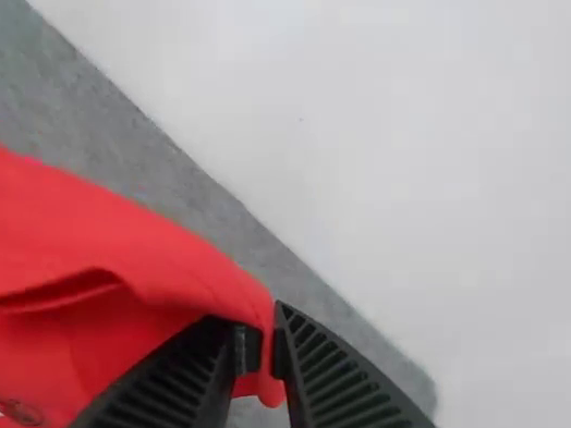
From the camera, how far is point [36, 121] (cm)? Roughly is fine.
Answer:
43cm
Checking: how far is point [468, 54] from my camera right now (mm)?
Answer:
428mm
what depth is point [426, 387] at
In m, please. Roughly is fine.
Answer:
0.63m
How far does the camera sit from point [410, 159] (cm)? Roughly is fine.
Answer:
50cm
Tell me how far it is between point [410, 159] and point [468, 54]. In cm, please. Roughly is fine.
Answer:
11cm
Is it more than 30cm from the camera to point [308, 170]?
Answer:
yes
